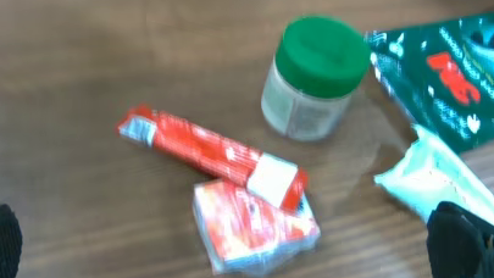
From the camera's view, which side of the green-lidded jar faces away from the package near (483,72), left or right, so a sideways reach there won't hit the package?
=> left
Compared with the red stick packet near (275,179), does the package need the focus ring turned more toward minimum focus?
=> no
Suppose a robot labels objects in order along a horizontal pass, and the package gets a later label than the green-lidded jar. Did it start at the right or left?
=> left
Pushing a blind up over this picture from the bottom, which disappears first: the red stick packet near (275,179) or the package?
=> the red stick packet
